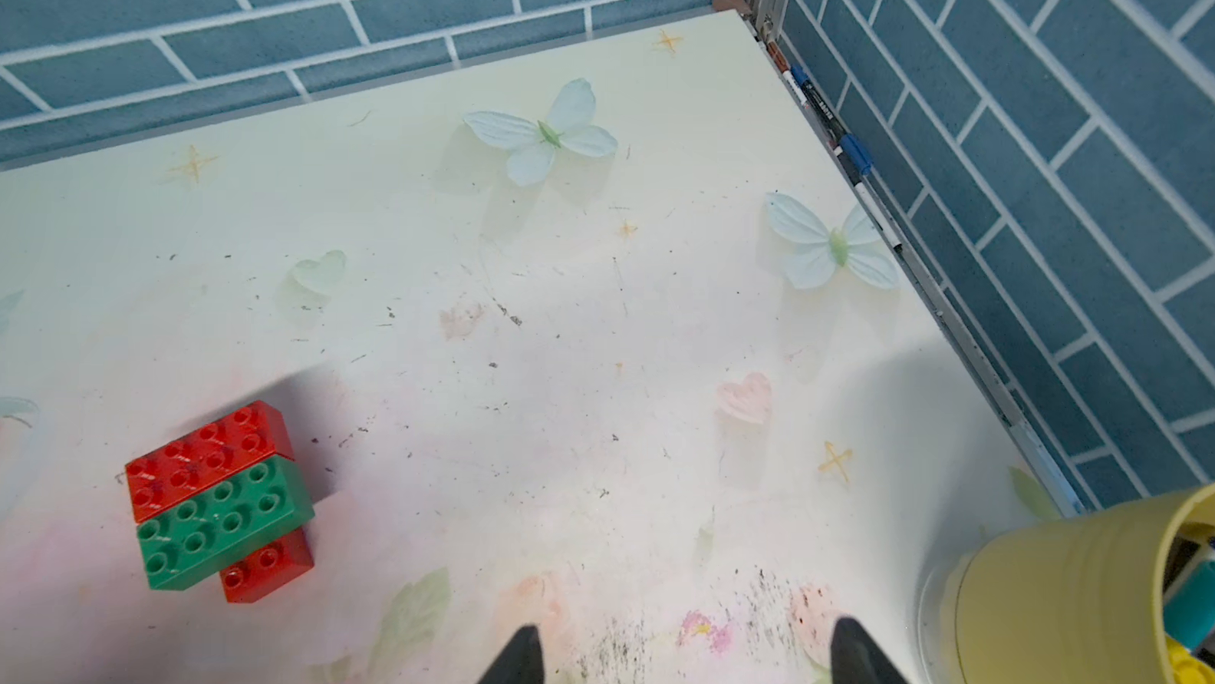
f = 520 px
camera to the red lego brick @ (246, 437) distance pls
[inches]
Close to 11.0 inches.
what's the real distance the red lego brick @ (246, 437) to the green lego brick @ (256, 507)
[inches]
About 1.5 inches.
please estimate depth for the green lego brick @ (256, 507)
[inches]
About 10.4 inches from the camera.
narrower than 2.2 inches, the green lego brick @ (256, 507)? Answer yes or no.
yes
